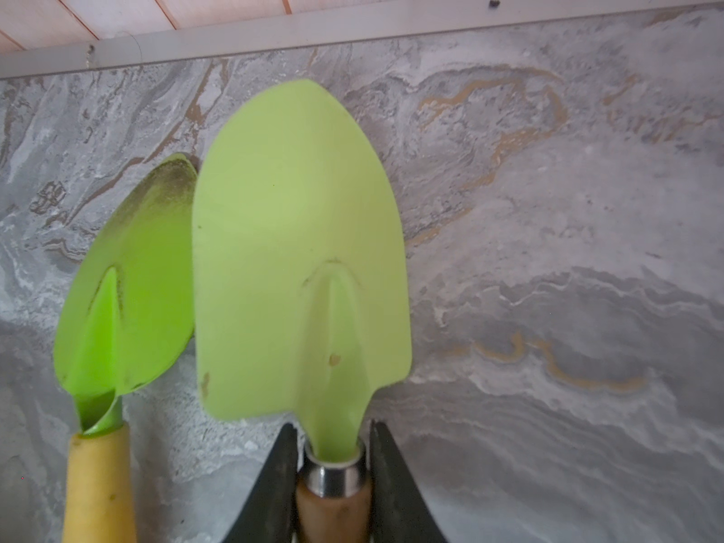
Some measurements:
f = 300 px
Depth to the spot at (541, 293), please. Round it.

~4in

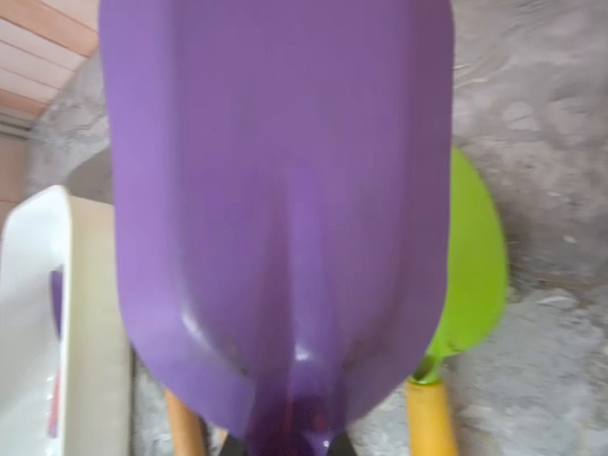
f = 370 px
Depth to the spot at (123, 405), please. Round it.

~13in

